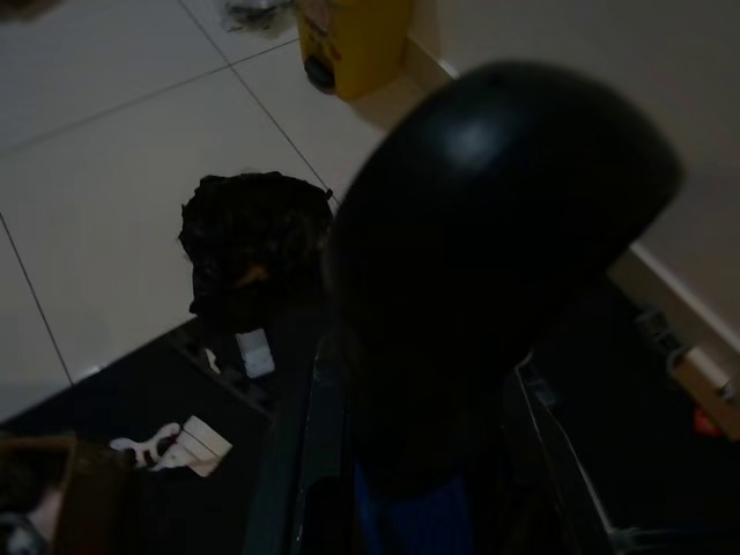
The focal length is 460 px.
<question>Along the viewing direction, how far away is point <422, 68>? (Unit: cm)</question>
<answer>97.3 cm</answer>
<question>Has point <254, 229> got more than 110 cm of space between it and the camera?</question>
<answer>no</answer>
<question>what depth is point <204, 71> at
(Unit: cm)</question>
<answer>99.5 cm</answer>
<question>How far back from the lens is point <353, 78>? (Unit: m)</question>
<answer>0.938 m</answer>
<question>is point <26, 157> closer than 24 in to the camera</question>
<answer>no</answer>
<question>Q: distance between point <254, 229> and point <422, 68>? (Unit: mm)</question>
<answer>519 mm</answer>
